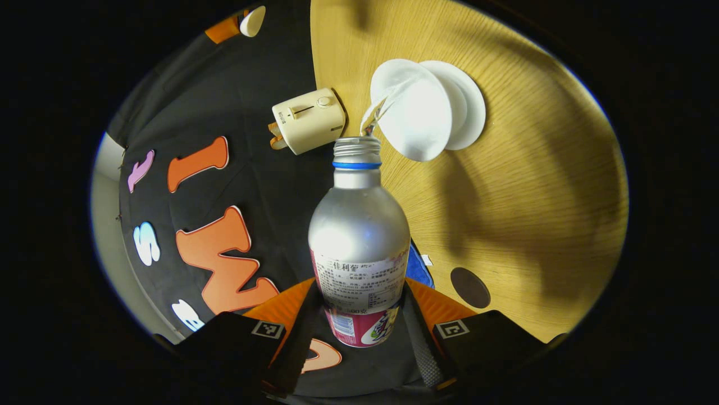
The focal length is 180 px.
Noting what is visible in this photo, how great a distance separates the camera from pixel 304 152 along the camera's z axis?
1.505 feet

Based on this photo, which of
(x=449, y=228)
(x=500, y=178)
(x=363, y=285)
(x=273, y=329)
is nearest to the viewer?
(x=273, y=329)

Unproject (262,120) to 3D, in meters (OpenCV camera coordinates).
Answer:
(-0.289, -0.293, 0.424)

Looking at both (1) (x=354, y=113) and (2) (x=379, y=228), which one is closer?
(2) (x=379, y=228)

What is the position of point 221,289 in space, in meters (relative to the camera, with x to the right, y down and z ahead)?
(-0.396, 0.271, 0.347)

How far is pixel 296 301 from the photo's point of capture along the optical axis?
0.098 meters

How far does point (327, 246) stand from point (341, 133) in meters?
0.458

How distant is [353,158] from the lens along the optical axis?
0.291 ft

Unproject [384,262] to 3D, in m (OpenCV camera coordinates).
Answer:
(0.013, 0.033, 0.087)

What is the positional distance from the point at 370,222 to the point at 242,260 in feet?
1.560

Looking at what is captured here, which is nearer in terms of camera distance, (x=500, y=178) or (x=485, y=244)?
(x=500, y=178)

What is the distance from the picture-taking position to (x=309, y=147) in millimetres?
438

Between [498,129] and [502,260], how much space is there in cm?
15.9

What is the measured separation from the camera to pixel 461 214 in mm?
201

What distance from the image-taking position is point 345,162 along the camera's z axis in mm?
90

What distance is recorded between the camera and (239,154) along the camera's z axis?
434mm

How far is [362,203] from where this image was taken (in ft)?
0.295

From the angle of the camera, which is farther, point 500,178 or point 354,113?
point 354,113

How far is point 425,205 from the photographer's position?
10.65 inches

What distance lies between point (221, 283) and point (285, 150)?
48.8 centimetres

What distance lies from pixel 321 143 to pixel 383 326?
470 millimetres

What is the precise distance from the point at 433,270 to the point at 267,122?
61.9 centimetres

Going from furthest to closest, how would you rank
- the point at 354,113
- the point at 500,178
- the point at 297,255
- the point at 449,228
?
the point at 297,255
the point at 354,113
the point at 449,228
the point at 500,178
